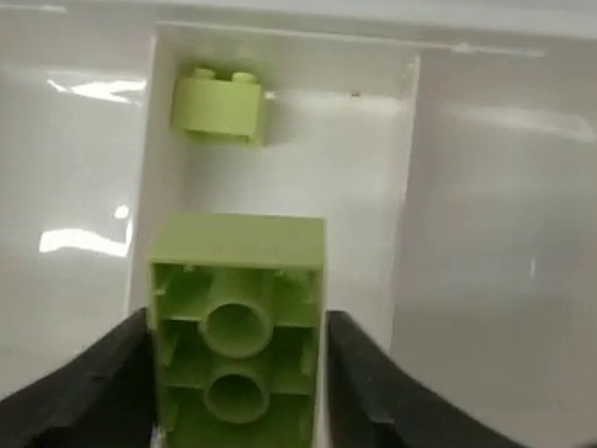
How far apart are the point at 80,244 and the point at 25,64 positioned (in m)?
0.079

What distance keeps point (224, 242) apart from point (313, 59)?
0.123 metres

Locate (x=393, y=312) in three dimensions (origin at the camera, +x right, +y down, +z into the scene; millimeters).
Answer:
(38, 36, 283)

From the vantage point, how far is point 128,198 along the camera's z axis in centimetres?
29.3

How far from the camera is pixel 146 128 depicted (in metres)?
0.236

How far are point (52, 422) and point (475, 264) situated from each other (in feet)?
0.726

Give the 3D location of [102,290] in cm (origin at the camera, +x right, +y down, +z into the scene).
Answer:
(-8.4, 2.8, 29.3)

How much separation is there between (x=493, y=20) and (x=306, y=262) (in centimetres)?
10.3

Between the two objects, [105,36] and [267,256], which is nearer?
[267,256]

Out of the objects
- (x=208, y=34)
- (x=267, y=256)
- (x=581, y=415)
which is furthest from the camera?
(x=581, y=415)

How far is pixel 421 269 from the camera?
0.281m

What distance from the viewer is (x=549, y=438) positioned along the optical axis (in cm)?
28.2

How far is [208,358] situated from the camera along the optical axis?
0.136m

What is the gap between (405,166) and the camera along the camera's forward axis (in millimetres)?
281

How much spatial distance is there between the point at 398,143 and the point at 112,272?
130 millimetres

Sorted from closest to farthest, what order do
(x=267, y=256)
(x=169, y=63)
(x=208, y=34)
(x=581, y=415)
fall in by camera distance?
(x=267, y=256) → (x=208, y=34) → (x=169, y=63) → (x=581, y=415)

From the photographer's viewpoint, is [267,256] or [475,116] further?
[475,116]

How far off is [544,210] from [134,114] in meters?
0.171

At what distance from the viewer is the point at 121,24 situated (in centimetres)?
22.6

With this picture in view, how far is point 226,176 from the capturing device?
287 millimetres

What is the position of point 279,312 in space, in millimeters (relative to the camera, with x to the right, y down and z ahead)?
(-4, 17, 132)

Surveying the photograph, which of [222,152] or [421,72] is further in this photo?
[222,152]

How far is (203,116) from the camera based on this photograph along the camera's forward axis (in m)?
0.257
